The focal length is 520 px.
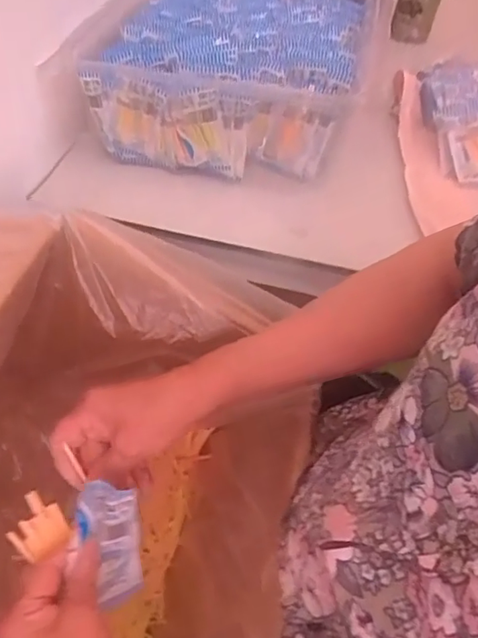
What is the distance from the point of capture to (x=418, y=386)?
30.3 centimetres

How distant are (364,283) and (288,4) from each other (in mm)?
565

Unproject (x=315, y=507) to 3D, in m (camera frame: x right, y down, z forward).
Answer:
(0.046, 0.119, 0.350)

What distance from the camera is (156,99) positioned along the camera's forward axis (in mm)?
553

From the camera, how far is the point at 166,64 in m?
0.592

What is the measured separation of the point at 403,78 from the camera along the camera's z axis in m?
0.720

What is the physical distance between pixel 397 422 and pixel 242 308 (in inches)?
7.08

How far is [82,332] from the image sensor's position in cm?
45.3

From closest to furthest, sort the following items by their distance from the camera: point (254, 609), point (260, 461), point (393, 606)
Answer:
point (393, 606)
point (254, 609)
point (260, 461)

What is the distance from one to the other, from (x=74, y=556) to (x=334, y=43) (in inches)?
26.03

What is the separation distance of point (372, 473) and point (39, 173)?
1.921ft

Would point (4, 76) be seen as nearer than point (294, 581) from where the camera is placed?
No

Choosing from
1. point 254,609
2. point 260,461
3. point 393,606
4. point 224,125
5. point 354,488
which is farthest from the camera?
point 224,125

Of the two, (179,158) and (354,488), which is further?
(179,158)

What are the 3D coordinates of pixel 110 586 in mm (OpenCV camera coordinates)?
(-95, 194, 384)

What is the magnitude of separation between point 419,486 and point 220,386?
0.152 metres

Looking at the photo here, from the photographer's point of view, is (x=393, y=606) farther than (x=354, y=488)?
No

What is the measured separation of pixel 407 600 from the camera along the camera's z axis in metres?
0.253

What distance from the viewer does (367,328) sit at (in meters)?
0.388

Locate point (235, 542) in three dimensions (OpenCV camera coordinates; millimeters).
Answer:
(-5, 176, 426)

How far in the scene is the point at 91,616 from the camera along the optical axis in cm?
32.7

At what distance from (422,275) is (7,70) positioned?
49.3 cm

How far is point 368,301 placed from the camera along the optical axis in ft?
1.283
